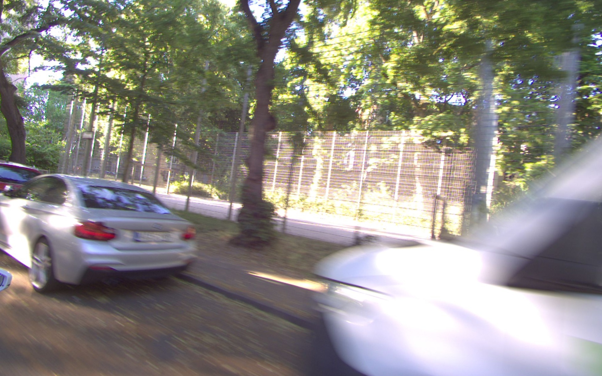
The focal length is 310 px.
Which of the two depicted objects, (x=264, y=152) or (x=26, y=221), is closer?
(x=26, y=221)

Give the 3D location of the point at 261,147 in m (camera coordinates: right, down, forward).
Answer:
(-0.97, -1.12, 7.30)

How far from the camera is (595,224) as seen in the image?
1.08 metres

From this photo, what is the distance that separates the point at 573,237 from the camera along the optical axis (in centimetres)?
102

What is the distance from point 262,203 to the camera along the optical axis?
754cm

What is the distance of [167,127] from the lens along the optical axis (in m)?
12.1

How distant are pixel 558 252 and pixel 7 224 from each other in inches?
246

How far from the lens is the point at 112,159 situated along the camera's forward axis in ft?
54.8

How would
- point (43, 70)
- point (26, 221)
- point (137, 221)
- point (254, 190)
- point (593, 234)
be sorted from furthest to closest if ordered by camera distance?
point (43, 70), point (254, 190), point (26, 221), point (137, 221), point (593, 234)

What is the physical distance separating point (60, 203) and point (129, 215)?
3.19 feet

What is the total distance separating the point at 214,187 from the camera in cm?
2947

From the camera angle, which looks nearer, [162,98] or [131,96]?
[162,98]

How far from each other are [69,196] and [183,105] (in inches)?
338

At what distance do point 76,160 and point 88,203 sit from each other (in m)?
19.2

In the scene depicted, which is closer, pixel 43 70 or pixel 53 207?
pixel 53 207

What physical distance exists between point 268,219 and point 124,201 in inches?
150

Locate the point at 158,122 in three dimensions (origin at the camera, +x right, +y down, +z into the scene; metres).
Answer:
(-5.59, -2.77, 11.99)

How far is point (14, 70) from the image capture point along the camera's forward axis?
17527 millimetres

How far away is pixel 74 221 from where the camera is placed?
140 inches

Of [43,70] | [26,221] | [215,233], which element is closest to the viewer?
[26,221]

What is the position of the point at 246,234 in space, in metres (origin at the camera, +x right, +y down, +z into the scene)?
(-1.31, 0.86, 7.29)

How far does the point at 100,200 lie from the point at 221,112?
8.43 m

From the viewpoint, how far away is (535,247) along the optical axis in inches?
48.3
